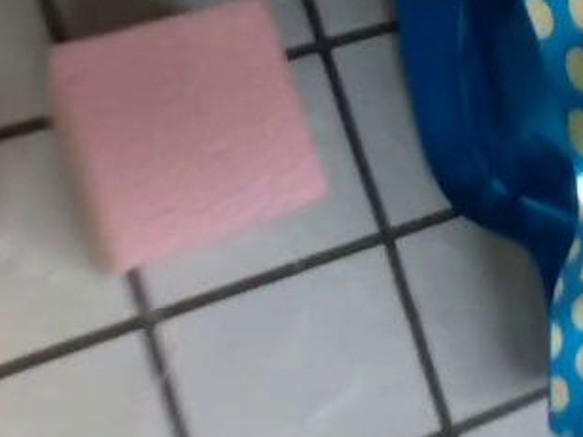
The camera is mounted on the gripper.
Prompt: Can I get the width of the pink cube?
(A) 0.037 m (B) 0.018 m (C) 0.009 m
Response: (A) 0.037 m

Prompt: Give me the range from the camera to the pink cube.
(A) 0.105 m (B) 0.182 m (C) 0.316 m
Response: (B) 0.182 m

